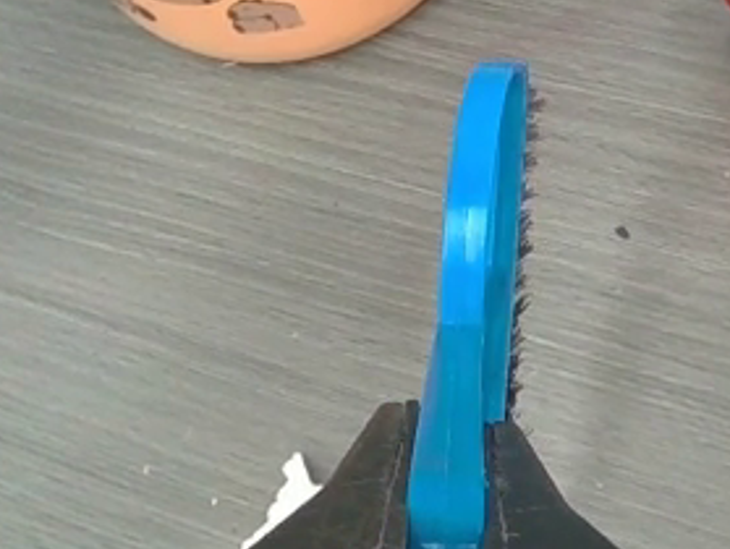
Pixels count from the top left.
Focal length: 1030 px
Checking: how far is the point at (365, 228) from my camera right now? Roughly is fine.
Roughly 46 cm.

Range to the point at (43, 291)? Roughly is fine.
Roughly 49 cm.

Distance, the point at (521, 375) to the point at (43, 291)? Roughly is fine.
Roughly 23 cm.

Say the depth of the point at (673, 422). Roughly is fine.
Roughly 40 cm.

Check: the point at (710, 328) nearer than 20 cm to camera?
No.

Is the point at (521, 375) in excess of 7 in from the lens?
Yes.

